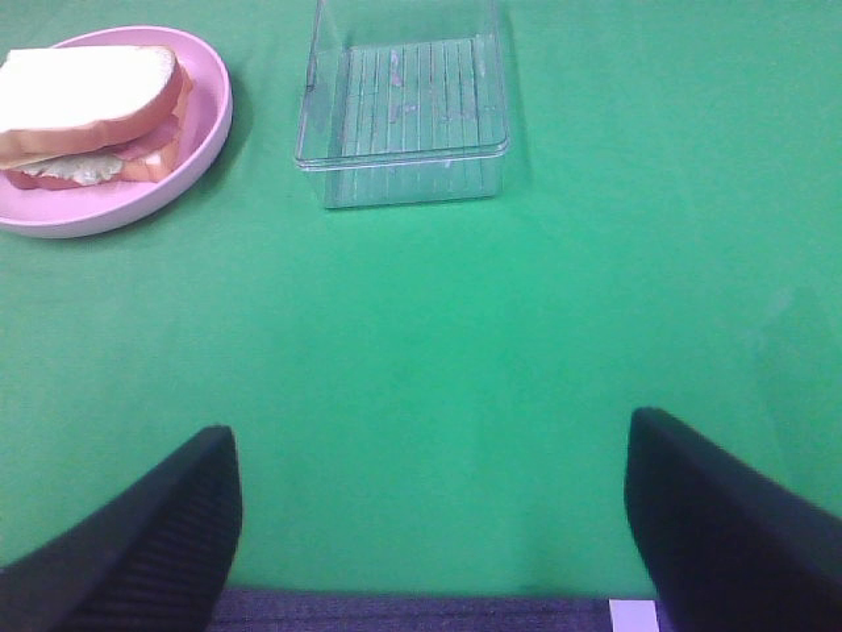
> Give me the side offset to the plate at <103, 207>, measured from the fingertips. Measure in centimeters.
I'd say 20.8 cm left.
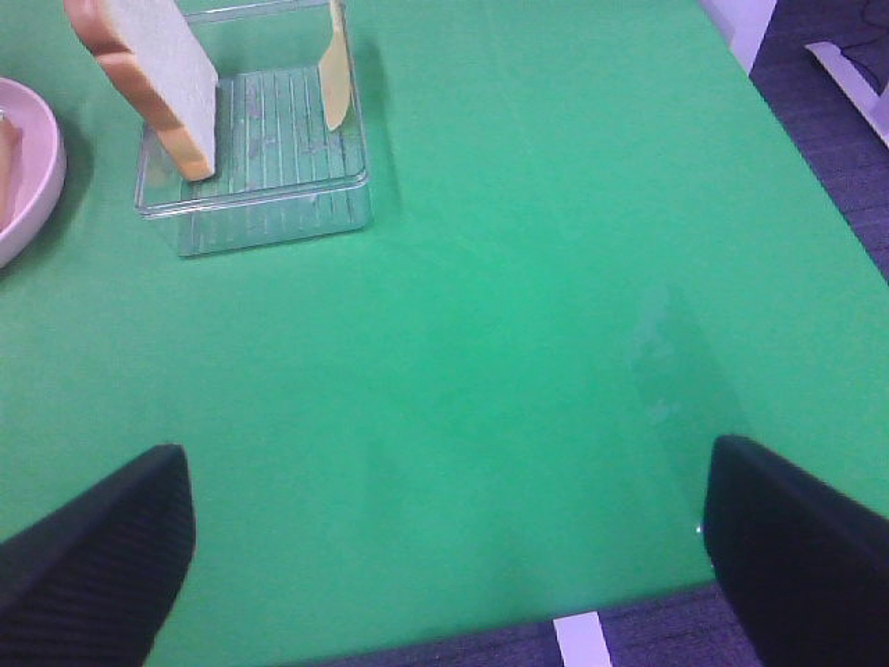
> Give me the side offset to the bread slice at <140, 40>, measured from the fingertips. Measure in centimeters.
I'd say 16.3 cm left.
